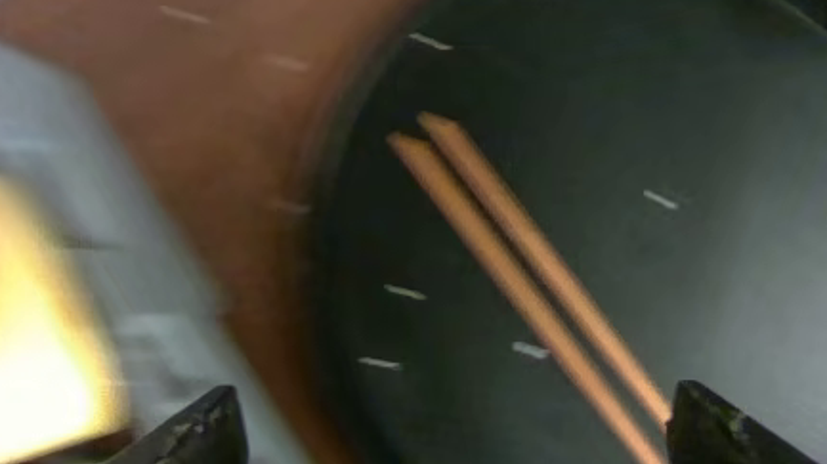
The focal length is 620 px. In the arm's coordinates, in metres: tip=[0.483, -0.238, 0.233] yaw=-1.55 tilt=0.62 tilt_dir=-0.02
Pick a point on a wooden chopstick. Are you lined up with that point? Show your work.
Wooden chopstick: at (415, 151)
Spot straight below the gripper: (445, 335)
Gap right in the picture ≈ -0.018 m
Gap up in the picture ≈ 0.097 m
Picture right, in the arm's axes = (cos(yaw), sin(yaw)) = (cos(-1.55), sin(-1.55)) = (0.021, -1.000)
Picture up, in the arm's axes = (-sin(yaw), cos(yaw)) = (1.000, 0.021)
Move = gap right × picture right + gap up × picture up = -0.018 × (0.021, -1.000) + 0.097 × (1.000, 0.021) = (0.097, 0.020) m
Goal = tip + move = (0.483, -0.238) + (0.097, 0.020) = (0.580, -0.218) m
Distance to move = √(0.097² + 0.020²) = 0.099 m
Lined up (within 0.02 m)? 0.099 ≥ 0.02, so no
